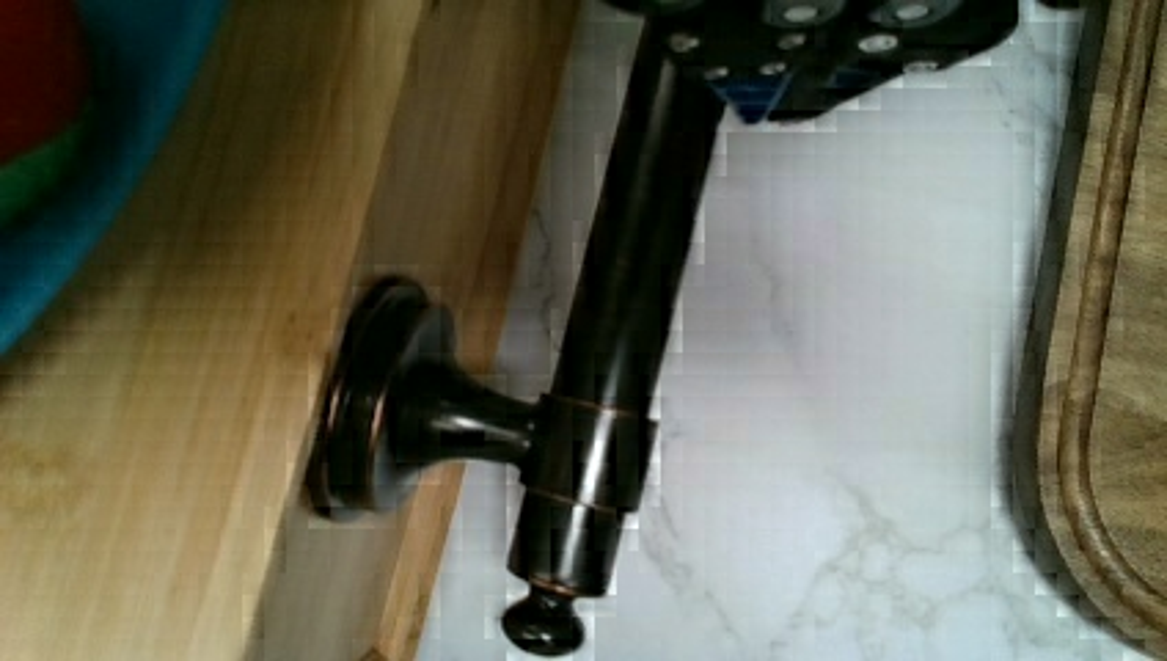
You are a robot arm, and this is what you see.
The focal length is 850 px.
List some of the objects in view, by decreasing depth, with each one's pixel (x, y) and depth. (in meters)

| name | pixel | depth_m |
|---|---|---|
| wooden cutting board | [1091, 428] | 0.234 |
| blue bowl | [144, 53] | 0.119 |
| red and green object | [45, 78] | 0.104 |

